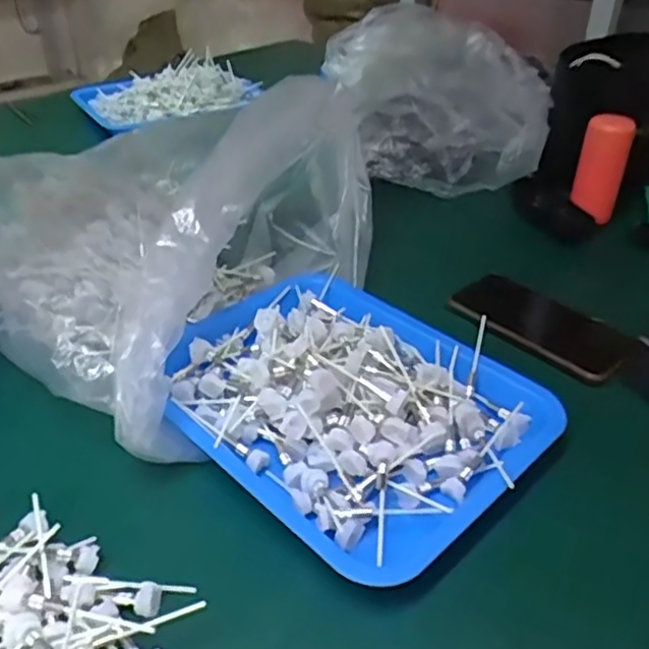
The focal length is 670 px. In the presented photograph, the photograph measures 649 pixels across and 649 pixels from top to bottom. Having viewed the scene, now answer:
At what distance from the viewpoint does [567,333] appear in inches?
26.27

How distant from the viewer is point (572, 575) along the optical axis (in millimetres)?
427

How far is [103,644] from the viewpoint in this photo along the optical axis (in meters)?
0.353

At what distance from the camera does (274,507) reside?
1.365 feet

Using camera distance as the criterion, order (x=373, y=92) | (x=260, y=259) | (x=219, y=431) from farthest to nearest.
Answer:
(x=373, y=92), (x=260, y=259), (x=219, y=431)

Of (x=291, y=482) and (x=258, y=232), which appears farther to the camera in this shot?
(x=258, y=232)

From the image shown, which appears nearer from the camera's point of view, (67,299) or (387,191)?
(67,299)

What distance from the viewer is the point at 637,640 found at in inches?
15.33

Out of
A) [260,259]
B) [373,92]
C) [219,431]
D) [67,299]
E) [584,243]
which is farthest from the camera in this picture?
[373,92]

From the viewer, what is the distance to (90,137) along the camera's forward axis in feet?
3.491

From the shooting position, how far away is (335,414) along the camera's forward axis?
0.483 metres

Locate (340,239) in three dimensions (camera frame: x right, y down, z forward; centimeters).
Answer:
(1.6, -8.4, 66.4)

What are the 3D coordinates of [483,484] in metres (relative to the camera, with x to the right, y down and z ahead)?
(0.106, 0.107, 0.446)

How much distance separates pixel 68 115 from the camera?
1.071 meters

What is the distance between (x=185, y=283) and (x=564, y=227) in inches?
19.70

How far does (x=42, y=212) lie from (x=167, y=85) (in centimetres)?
52.2

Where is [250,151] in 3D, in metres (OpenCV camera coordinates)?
(-0.066, -0.156, 0.601)

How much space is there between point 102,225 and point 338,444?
305 mm

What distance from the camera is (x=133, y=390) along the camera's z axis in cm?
43.6

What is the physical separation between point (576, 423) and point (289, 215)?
0.335 meters

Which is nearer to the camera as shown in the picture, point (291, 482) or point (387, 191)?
point (291, 482)

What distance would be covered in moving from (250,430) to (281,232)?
25.0 centimetres

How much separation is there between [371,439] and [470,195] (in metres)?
0.503
